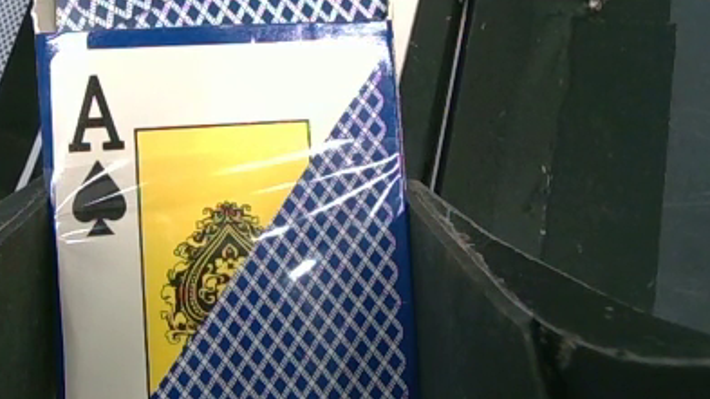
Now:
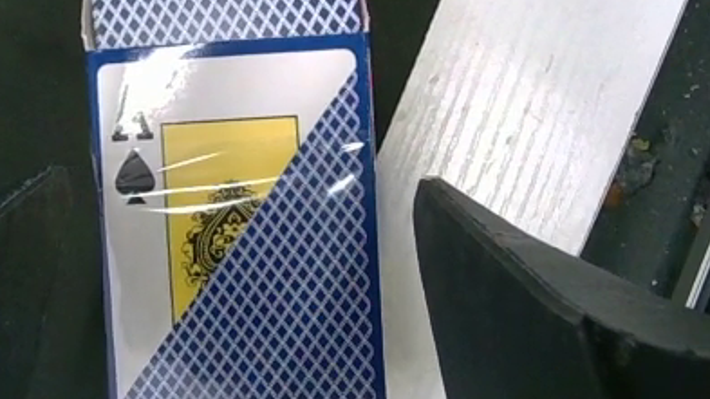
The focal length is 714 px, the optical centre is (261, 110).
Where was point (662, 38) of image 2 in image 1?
hidden
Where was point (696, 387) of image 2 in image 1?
on the gripper
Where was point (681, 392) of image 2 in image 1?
on the gripper
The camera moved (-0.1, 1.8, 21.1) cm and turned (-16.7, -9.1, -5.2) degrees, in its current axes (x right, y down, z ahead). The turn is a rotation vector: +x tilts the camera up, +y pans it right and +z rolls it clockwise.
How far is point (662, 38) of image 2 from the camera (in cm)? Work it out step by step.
In image 1: hidden, so can't triangulate
Estimated depth ≈ 17.8 cm
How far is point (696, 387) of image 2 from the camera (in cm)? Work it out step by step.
In image 1: it moves with the camera, so can't triangulate
Estimated depth ≈ 5.0 cm
